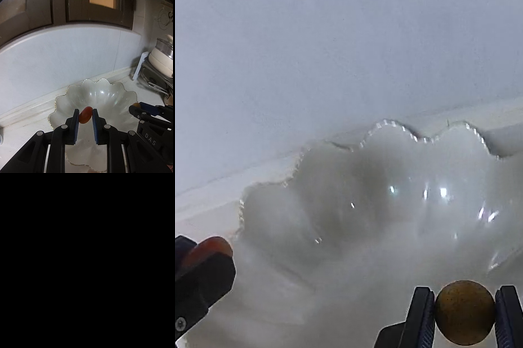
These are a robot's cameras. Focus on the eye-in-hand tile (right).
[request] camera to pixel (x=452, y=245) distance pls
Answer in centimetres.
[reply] 25.4 cm
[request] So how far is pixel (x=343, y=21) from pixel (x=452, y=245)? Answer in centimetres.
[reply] 18.5 cm
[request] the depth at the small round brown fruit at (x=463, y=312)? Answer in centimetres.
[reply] 10.1 cm
